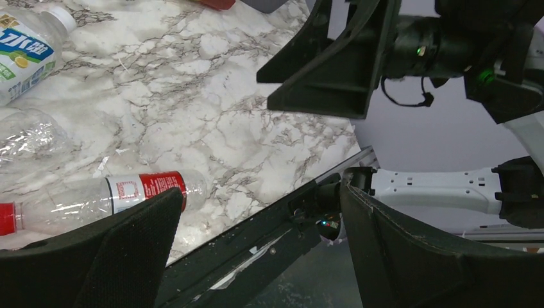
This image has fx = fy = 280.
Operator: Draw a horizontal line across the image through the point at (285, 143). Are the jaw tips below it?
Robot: Yes.
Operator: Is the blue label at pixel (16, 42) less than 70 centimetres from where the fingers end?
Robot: Yes.
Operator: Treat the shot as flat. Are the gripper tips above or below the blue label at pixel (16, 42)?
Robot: Below.
